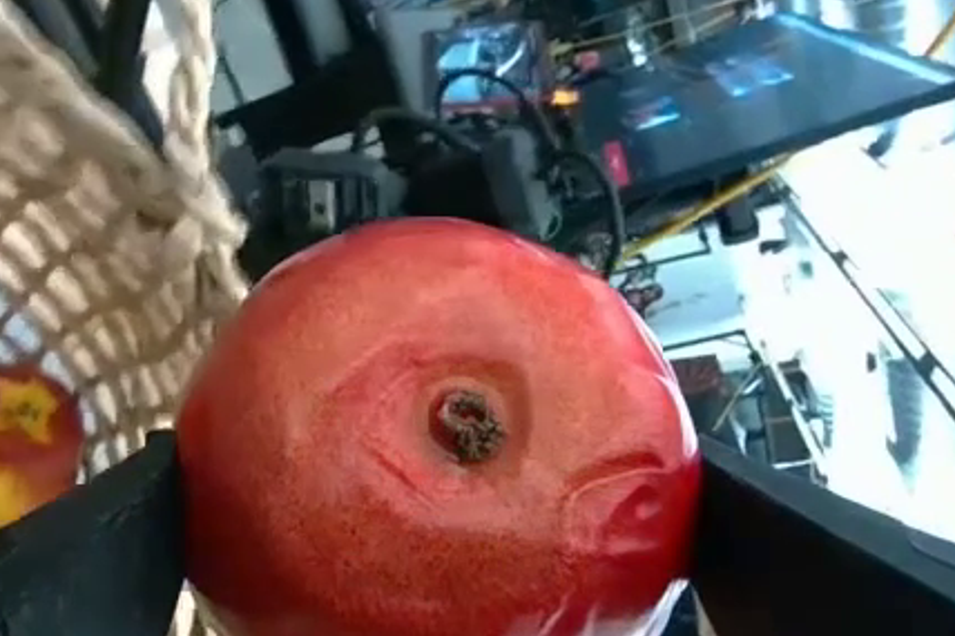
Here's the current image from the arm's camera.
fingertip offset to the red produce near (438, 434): left: 0 cm, then up: 1 cm, then back: 2 cm
